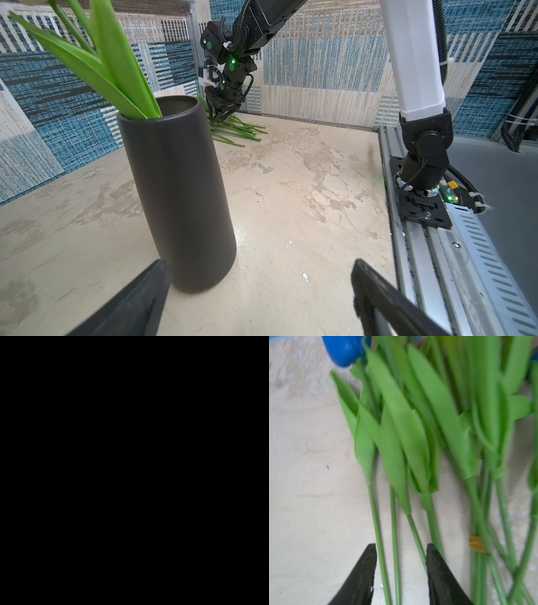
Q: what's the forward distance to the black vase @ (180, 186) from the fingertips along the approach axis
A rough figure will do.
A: 82 millimetres
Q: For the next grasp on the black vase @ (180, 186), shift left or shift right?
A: Left
